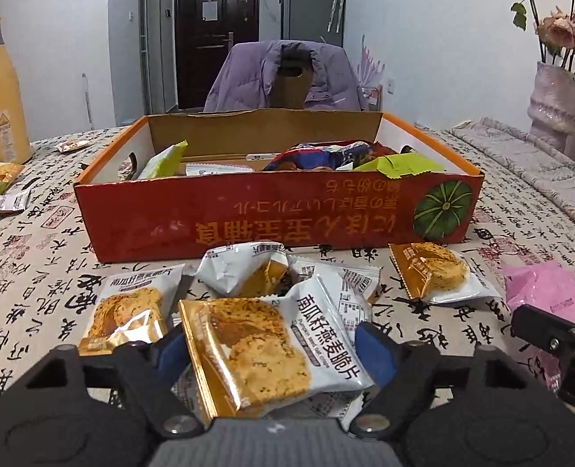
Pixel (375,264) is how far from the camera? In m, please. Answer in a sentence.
Pixel (375,264) lies at roughly 0.249 meters from the camera.

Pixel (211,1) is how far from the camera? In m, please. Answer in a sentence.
Pixel (211,1) lies at roughly 3.622 meters from the camera.

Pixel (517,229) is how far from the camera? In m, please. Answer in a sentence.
Pixel (517,229) lies at roughly 0.310 meters from the camera.

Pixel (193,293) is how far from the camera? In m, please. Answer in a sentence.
Pixel (193,293) lies at roughly 0.214 meters from the camera.

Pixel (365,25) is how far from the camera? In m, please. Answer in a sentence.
Pixel (365,25) lies at roughly 2.044 meters from the camera.

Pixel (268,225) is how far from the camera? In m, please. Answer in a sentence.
Pixel (268,225) lies at roughly 0.238 meters from the camera.

